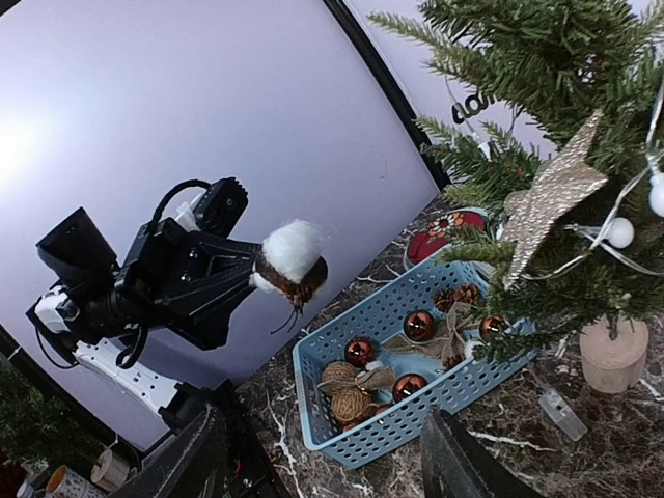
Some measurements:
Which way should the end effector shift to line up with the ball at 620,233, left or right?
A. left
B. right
B
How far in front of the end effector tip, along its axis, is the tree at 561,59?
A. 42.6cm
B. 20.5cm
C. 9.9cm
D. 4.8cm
C
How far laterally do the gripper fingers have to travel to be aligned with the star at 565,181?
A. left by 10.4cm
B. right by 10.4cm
B
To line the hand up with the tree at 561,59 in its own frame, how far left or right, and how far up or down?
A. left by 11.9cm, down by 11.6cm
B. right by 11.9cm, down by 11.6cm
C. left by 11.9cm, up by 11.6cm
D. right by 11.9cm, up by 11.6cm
D
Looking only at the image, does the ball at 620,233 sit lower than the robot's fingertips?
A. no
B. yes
A
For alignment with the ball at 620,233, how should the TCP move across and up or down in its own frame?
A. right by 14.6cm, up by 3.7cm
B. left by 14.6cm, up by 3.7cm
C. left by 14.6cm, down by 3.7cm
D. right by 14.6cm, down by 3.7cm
A
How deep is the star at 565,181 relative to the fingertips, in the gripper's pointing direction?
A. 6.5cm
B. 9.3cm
A
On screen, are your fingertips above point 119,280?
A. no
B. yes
A
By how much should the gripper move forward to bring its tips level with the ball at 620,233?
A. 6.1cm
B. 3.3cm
A
